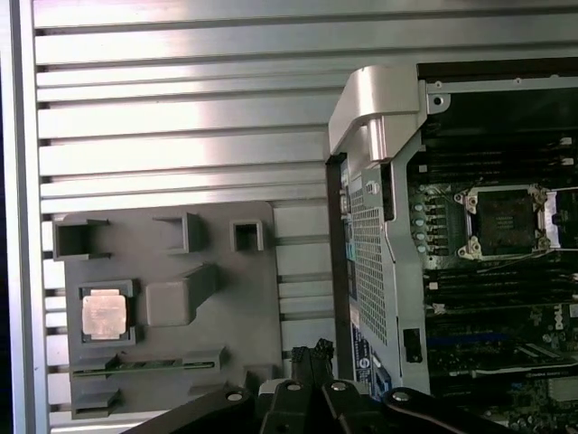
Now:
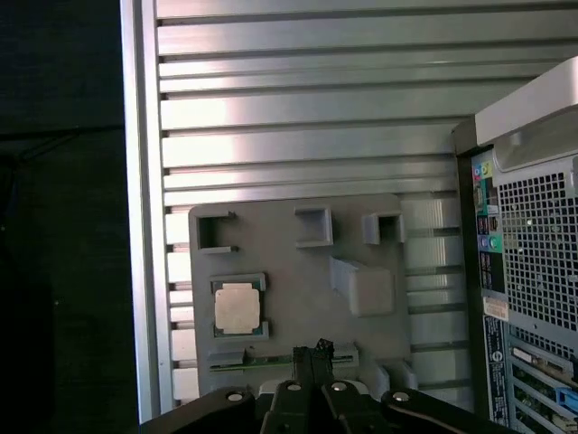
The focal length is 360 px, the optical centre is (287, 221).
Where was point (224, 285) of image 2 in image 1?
[92, 291]
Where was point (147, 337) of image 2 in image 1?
[22, 343]
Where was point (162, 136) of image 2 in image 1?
[39, 145]
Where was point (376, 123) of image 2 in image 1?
[251, 131]
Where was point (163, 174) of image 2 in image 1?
[41, 182]
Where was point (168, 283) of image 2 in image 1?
[44, 289]
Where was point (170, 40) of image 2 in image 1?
[48, 49]
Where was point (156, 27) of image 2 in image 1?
[34, 36]
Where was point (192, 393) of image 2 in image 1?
[66, 398]
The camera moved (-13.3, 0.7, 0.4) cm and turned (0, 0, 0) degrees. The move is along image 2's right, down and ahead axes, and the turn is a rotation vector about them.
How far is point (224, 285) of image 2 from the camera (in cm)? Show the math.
In image 1: (92, 291)
Lens distortion: small
With the camera's turn undone = (92, 291) rotated by (0, 0, 0) degrees = (92, 291)
Shift in x = 92 - 224 = -132 px
Pixels from centre = 92 - 287 = -195 px
Depth = (focal length * move right - pixels from centre * move ahead) / shift = (360 * (-13.3) - (-195) * 0.4) / (-132) = (-4788 - (-78)) / (-132) = -4710 / (-132) = 35.7 cm
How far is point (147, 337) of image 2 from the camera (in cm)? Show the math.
In image 1: (22, 343)
Lens distortion: small
With the camera's turn undone = (22, 343) rotated by (0, 0, 0) degrees = (22, 343)
Shift in x = 22 - 147 = -125 px
Pixels from centre = 22 - 287 = -265 px
Depth = (focal length * move right - pixels from centre * move ahead) / shift = (360 * (-13.3) - (-265) * 0.4) / (-125) = (-4788 - (-106)) / (-125) = -4682 / (-125) = 37.5 cm
